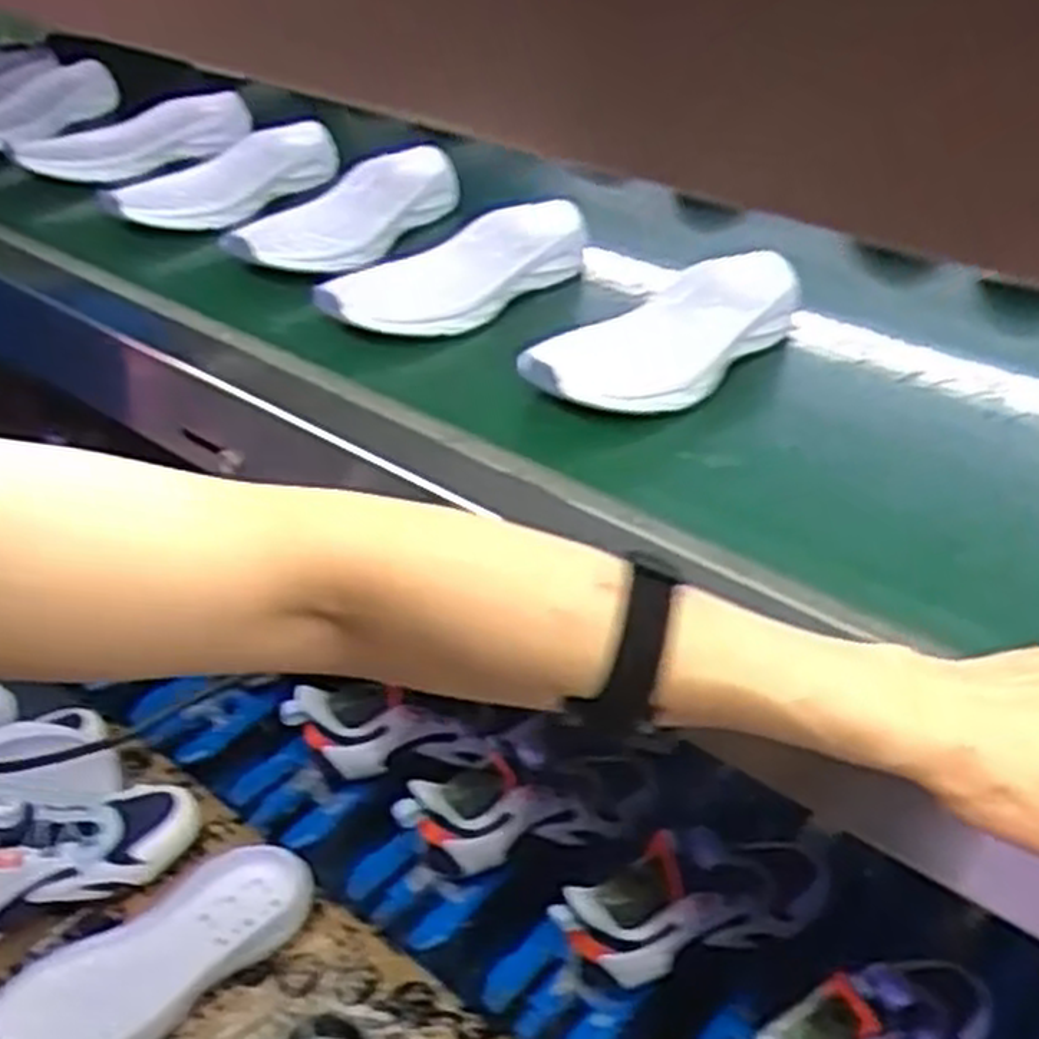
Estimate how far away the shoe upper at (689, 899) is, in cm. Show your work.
Edges: (560, 929), (830, 842)
Physical span ≈ 20.3 cm
Span in pixels = √((830 − 560)² + (929 − 842)²) = 284 px
Focal length ≈ 1120 px
Distance from the camera = focal length × physical span ÷ span in pixels = 1120 × 20.3 ÷ 284 = 80.1 cm
